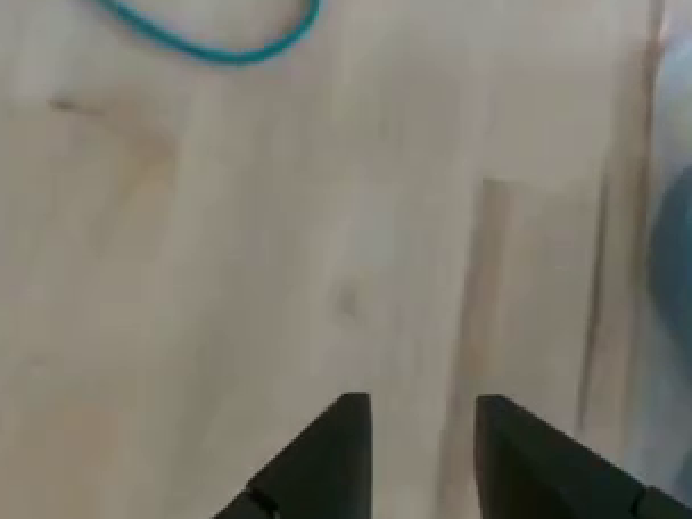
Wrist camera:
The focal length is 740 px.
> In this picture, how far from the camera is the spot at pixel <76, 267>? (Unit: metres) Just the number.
0.19
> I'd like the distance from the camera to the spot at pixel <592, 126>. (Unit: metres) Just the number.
0.24
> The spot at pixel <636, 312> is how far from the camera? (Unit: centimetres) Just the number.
24
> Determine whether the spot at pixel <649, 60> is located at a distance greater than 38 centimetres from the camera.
No.
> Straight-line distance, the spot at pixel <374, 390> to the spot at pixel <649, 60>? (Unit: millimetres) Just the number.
149
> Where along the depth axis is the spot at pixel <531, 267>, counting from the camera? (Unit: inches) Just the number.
9
